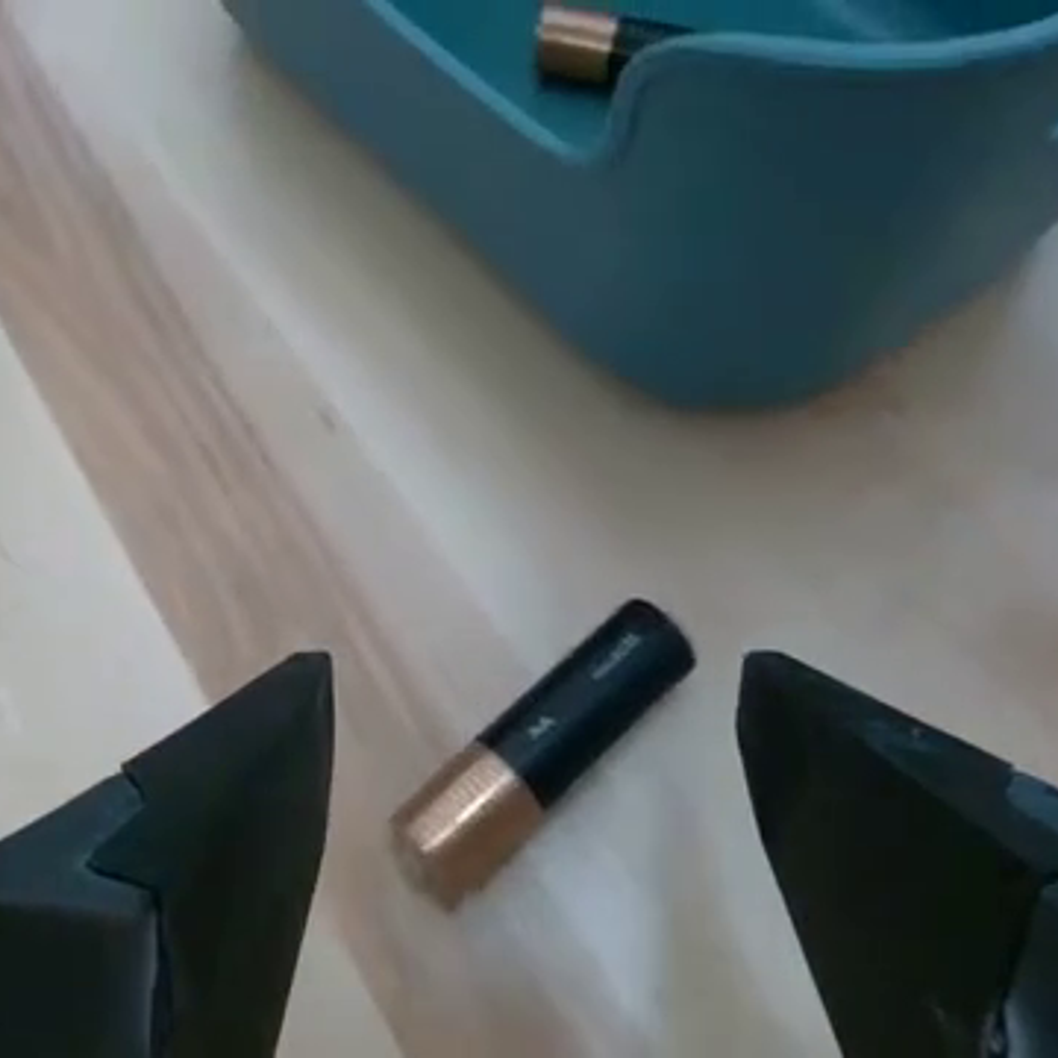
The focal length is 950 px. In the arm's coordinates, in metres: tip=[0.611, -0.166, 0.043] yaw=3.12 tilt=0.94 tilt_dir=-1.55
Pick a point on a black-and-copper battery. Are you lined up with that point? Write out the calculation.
Black-and-copper battery: pixel (542, 750)
Spot straight below the gripper: (531, 765)
Error right in the image ≈ 0.001 m
Error up in the image ≈ 0.002 m
Image right, in the arm's axes = (cos(yaw), sin(yaw)) = (cos(3.12), sin(3.12)) = (-1.000, 0.022)
Image up, in the arm's axes = (-sin(yaw), cos(yaw)) = (-0.022, -1.000)
Move = error right * image right + error up * image up = 0.001 * (-1.000, 0.022) + 0.002 * (-0.022, -1.000) = (-0.001, -0.002) m
Target = tip + move = (0.611, -0.166) + (-0.001, -0.002) = (0.610, -0.168) m
Distance to move = sqrt((-0.001)^2 + (-0.002)^2) = 0.002 m
Lined up (within 0.02 m)? 0.002 < 0.02, so yes
